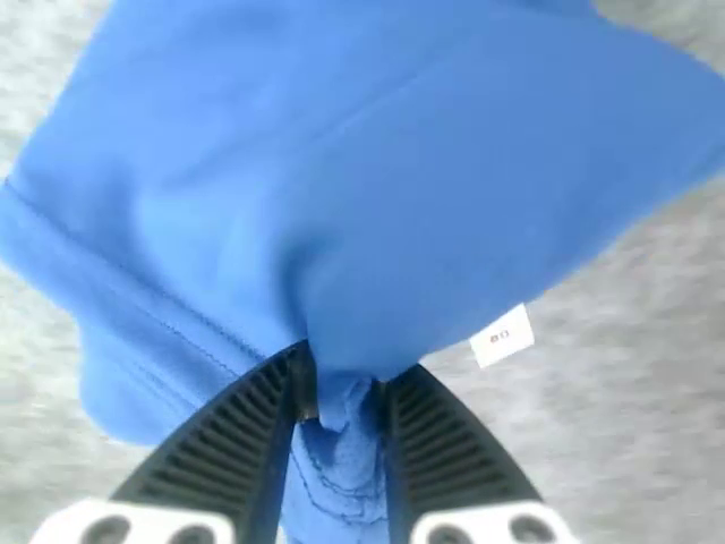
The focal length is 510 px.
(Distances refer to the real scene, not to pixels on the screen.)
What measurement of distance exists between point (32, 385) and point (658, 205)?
235 mm

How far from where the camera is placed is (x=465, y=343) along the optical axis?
18.6 cm

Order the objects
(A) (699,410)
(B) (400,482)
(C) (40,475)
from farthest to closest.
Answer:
(C) (40,475) > (A) (699,410) > (B) (400,482)

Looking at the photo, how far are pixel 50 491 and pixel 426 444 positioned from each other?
20.7cm

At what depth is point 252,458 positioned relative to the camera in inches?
3.53

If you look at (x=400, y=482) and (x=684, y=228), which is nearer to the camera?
(x=400, y=482)

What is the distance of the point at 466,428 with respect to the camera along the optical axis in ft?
0.321

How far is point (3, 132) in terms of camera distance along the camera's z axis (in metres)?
0.165

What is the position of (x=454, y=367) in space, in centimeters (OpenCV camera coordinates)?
(3.0, 3.5, 19.0)

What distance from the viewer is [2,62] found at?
0.157m

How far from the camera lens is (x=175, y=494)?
0.265 feet

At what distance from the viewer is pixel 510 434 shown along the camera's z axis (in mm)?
199

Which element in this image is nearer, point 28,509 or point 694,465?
point 694,465

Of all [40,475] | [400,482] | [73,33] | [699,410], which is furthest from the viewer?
[40,475]

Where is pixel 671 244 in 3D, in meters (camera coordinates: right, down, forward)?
(0.097, -0.009, 0.167)

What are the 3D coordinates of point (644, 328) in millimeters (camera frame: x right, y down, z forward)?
(94, 19, 179)

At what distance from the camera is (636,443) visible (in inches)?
7.79

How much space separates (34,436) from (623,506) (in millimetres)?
244

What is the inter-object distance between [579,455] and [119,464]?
0.615 ft

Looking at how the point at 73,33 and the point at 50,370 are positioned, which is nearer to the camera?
the point at 73,33

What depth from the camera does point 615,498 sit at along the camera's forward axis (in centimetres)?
20.8

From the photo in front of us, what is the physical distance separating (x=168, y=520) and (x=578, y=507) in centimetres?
18.9

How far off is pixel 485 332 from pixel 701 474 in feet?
0.356
